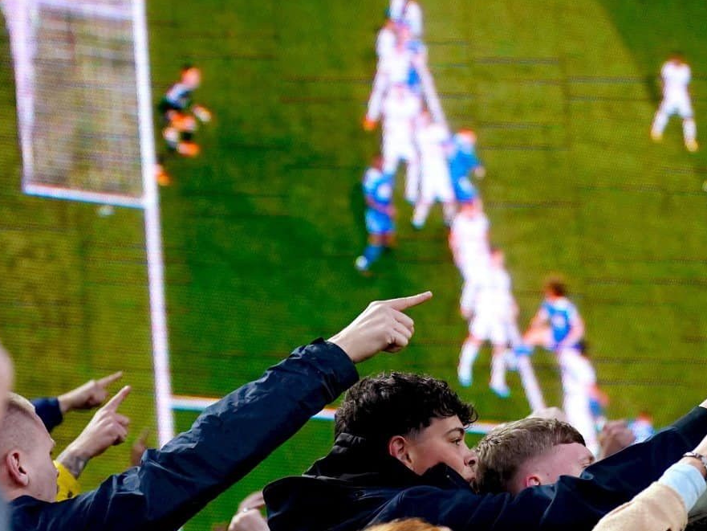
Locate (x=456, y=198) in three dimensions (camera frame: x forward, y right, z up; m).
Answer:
(8.84, 0.46, 0.30)

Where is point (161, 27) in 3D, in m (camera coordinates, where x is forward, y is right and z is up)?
(8.44, -0.80, 1.00)

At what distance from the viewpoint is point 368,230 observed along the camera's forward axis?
28.3ft

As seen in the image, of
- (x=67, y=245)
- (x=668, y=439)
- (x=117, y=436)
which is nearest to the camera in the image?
(x=668, y=439)

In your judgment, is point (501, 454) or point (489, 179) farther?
point (489, 179)

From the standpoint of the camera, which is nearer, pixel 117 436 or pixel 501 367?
pixel 117 436

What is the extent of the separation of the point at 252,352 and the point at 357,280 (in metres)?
0.60

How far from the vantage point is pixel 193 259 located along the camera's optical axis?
8.26 m

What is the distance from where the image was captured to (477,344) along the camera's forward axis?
866cm

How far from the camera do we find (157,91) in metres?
8.35

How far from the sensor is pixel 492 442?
402 centimetres

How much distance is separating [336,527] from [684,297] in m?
5.72

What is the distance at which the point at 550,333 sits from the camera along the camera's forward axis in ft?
28.8

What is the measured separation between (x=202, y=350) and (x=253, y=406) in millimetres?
4791

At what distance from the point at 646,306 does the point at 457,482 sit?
17.5 ft

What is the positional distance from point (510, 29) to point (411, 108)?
71 centimetres

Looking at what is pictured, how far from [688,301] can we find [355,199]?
1.71 meters

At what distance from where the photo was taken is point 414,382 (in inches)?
153

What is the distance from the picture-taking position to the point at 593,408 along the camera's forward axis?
8759 millimetres

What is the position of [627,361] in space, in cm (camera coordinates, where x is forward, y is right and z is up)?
(893, 124, -43)

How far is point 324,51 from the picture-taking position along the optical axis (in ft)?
28.8

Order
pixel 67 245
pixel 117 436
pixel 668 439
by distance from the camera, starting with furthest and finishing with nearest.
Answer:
1. pixel 67 245
2. pixel 117 436
3. pixel 668 439
